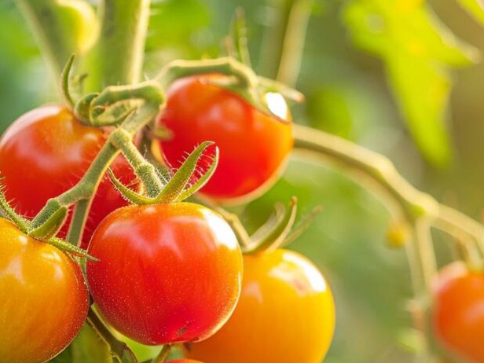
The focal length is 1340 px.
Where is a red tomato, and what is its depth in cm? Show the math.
Location: (164, 272)
Opposite edges: (89, 264), (240, 280)
Size in pixels = √((240 − 89)² + (280 − 264)²) = 152 px
Actual size ≈ 2.7 cm
Distance from the camera = focal length × actual size ÷ size in pixels = 1340 × 2.7 ÷ 152 = 23.8 cm
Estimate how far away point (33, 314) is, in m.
0.23
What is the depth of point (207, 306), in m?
0.24
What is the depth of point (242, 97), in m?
0.27
